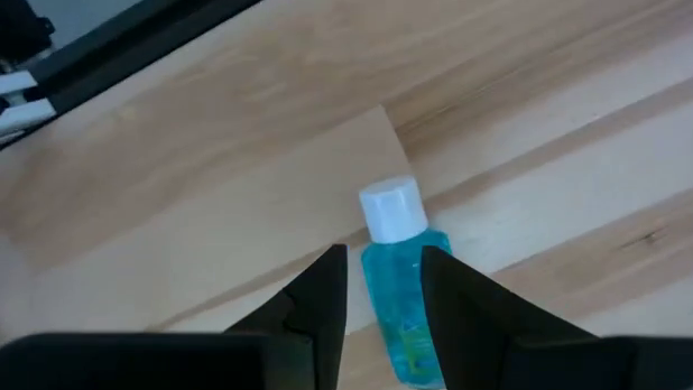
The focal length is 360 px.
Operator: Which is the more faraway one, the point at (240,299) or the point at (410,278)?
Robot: point at (240,299)
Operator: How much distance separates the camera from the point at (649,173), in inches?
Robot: 5.6
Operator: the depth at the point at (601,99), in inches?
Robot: 5.4
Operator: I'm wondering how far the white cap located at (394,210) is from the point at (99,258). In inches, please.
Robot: 5.1
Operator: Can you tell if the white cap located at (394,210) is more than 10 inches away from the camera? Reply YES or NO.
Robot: NO.
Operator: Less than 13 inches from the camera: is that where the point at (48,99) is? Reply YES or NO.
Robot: YES.
